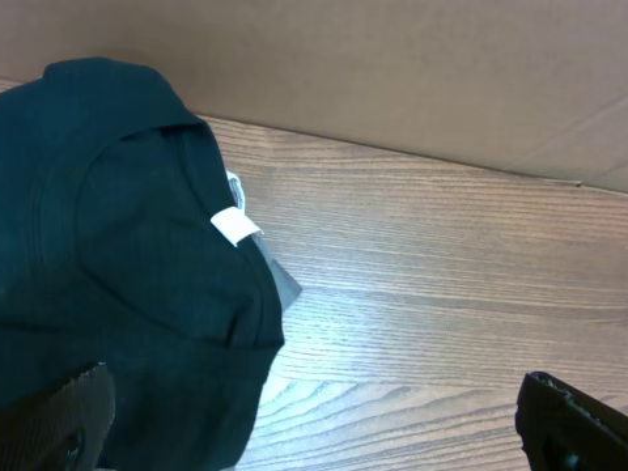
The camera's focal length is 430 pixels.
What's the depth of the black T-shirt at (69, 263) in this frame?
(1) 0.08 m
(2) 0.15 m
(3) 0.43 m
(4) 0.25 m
(4)
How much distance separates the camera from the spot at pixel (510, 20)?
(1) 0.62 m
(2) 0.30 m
(2)
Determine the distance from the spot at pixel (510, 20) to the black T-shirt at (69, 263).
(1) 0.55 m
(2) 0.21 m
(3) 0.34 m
(3)
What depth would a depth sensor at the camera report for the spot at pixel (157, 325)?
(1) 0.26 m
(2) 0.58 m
(1)
